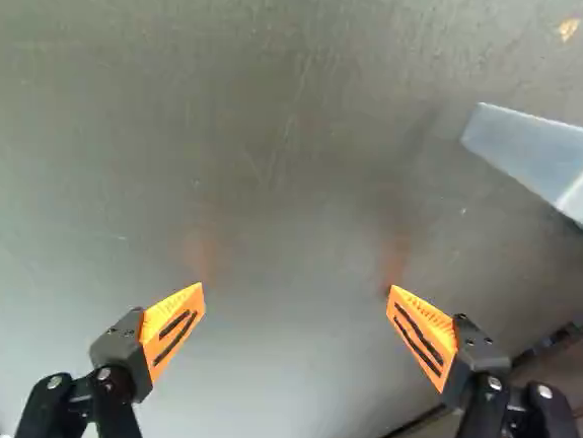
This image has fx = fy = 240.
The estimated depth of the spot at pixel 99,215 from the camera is 5.5 inches.
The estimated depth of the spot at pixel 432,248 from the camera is 6.3 inches.
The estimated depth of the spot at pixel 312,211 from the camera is 5.6 inches.
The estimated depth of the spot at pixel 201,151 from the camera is 4.7 inches.
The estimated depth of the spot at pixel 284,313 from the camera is 7.6 inches.
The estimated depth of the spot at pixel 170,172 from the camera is 5.0 inches.
